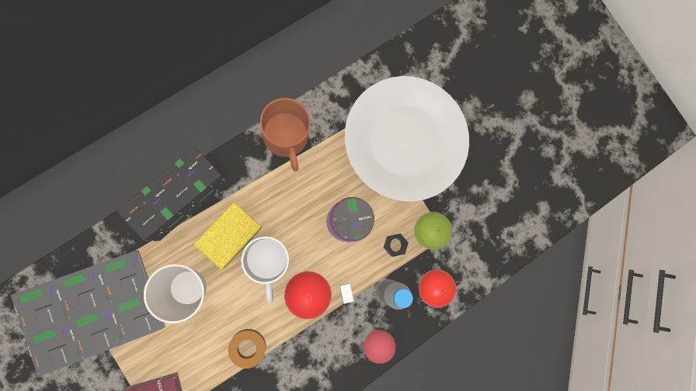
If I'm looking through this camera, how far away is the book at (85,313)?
roughly 81.5 cm

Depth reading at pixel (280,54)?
roughly 154.0 cm

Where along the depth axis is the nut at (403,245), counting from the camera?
roughly 89.5 cm

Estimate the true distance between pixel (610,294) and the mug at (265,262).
roughly 95.9 cm

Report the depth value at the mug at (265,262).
roughly 87.6 cm

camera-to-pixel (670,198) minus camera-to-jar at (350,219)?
roughly 31.1 cm

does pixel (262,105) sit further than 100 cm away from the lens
yes

